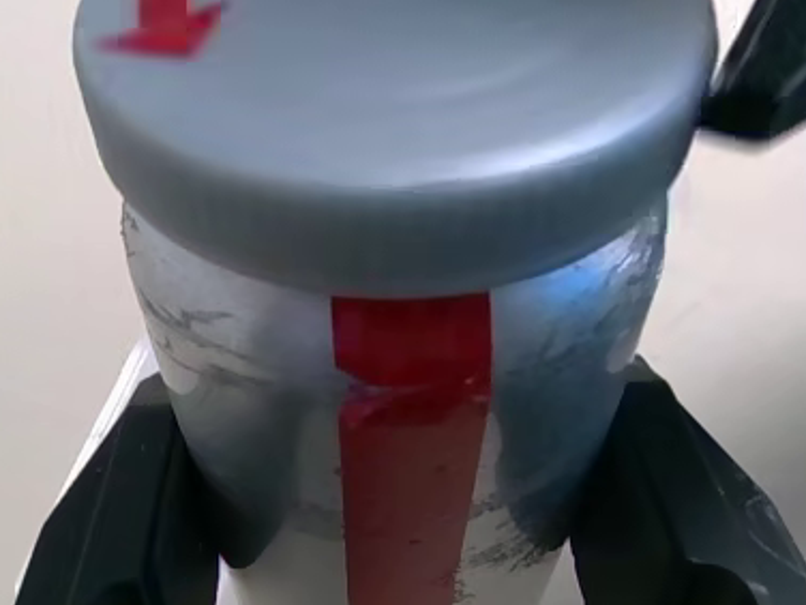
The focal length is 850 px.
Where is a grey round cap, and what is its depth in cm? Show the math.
Pixel: (382, 78)
Endpoints: (80, 77), (708, 77)
Apparent size = 708 - 80 = 628 px
Real size ≈ 5.3 cm
Distance = focal length · real size / apparent size = 850 · 5.3 / 628 = 7.2 cm
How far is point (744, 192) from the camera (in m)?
0.362
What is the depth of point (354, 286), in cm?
6.8
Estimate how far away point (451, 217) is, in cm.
6.3
